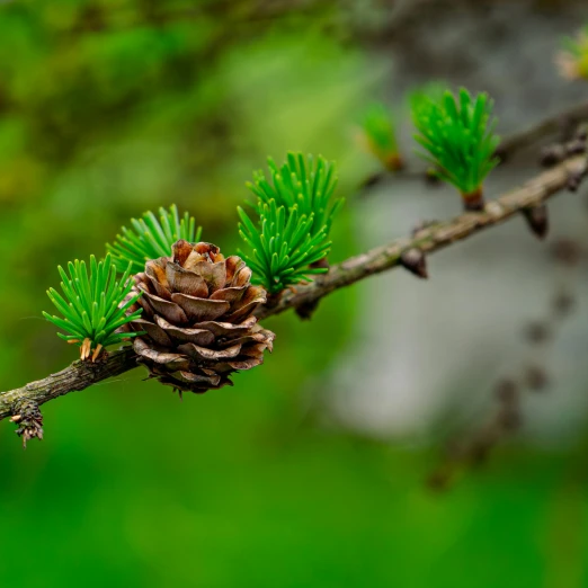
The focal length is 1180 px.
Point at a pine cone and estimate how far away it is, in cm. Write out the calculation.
Location: (198, 318)
Endpoints: (188, 242), (207, 390)
Span in pixels = sqrt((207 - 188)^2 + (390 - 242)^2) = 149 px
True span ≈ 2.8 cm
Depth = focal length * true span / span in pixels = 1180 * 2.8 / 149 = 22.2 cm
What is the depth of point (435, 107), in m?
0.269
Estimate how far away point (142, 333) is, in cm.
22.5
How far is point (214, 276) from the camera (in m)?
0.226
